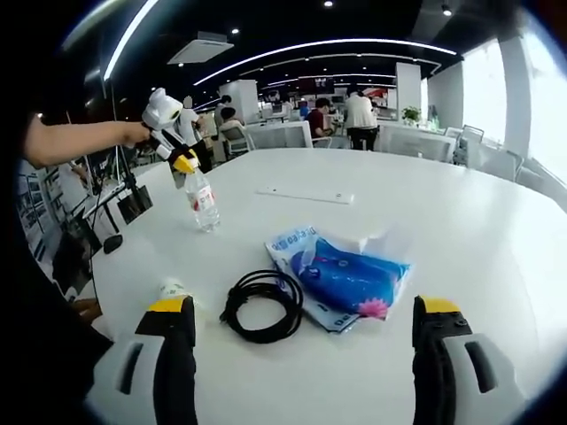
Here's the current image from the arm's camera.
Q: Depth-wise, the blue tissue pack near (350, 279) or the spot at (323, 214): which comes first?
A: I'd say the blue tissue pack near (350, 279).
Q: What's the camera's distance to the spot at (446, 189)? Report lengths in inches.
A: Estimated at 20.7 in.
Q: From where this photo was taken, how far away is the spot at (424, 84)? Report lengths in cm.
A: Somewhere near 309.3 cm.
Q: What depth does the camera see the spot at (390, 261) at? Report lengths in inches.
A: Its depth is about 8.2 in.
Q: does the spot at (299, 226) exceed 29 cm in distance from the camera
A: Yes.
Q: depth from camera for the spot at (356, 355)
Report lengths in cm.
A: Estimated at 17.9 cm.
